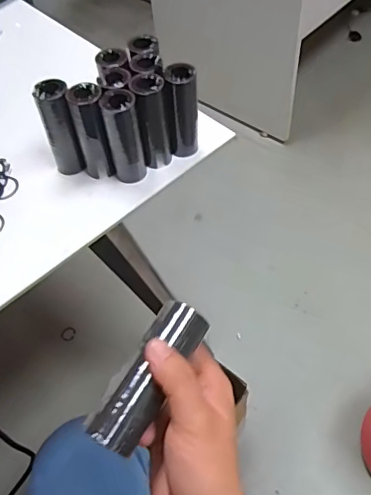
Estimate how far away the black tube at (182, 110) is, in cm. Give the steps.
Endpoints: (179, 63), (183, 157)
Real size ≈ 10.7 cm
Size in pixels = √((183 - 179)² + (157 - 63)²) = 94 px
Focal length ≈ 470 px
Depth = focal length · real size / size in pixels = 470 · 10.7 / 94 = 53.5 cm
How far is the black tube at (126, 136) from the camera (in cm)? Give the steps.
Endpoints: (114, 89), (131, 183)
Real size ≈ 10.4 cm
Size in pixels = √((131 - 114)² + (183 - 89)²) = 96 px
Depth = focal length · real size / size in pixels = 470 · 10.4 / 96 = 50.9 cm
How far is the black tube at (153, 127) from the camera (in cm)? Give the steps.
Endpoints: (145, 75), (156, 168)
Real size ≈ 10.5 cm
Size in pixels = √((156 - 145)² + (168 - 75)²) = 94 px
Depth = focal length · real size / size in pixels = 470 · 10.5 / 94 = 52.5 cm
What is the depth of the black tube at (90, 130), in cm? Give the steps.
Endpoints: (82, 83), (98, 179)
Real size ≈ 10.7 cm
Size in pixels = √((98 - 82)² + (179 - 83)²) = 97 px
Depth = focal length · real size / size in pixels = 470 · 10.7 / 97 = 51.8 cm
